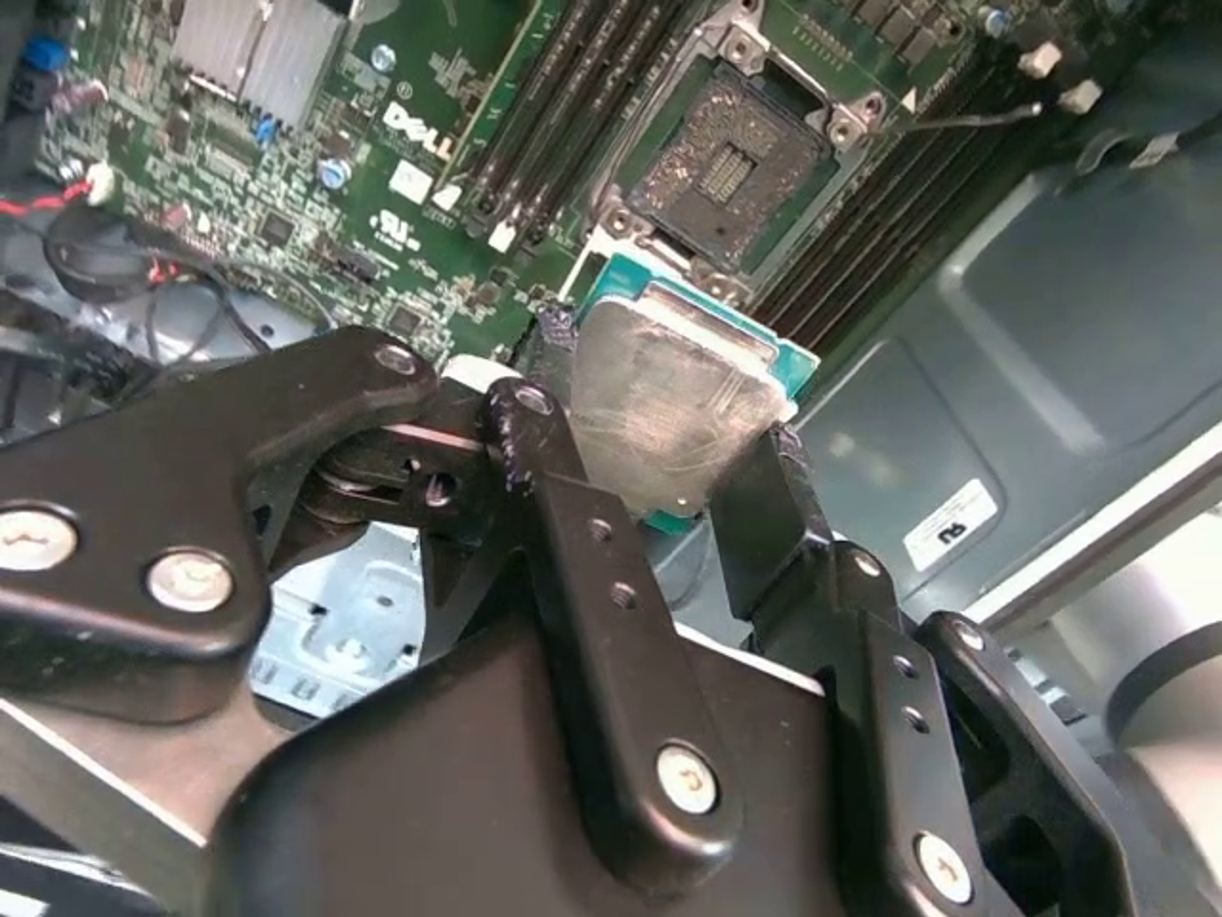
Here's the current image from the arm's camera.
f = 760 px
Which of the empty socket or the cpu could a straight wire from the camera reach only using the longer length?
the empty socket
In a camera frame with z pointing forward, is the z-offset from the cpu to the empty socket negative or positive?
positive
